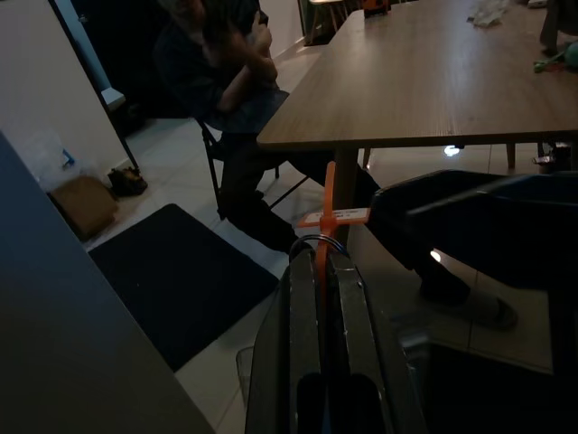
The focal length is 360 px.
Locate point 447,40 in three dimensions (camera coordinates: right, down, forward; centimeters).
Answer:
(39.9, -44.8, 91.4)

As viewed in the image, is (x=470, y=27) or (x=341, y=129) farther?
(x=470, y=27)

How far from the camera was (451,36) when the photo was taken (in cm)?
93.5

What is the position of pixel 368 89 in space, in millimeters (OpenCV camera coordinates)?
(167, -272, 769)

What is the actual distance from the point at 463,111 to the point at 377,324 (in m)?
0.626

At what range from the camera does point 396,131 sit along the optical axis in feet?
1.975

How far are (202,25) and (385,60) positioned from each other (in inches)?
28.43

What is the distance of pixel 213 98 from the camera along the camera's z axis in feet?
4.279

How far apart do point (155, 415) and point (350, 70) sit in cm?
81.8

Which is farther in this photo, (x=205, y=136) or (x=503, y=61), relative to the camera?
(x=205, y=136)

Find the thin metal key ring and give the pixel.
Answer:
(317, 242)

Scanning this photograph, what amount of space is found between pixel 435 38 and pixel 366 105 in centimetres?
42.6

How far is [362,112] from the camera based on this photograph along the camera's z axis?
68.0 centimetres

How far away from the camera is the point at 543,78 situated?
0.640 meters

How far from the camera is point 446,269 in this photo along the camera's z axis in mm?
1124

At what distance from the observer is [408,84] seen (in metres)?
0.743

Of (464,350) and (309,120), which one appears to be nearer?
(309,120)

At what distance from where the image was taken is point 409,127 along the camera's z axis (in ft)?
1.977
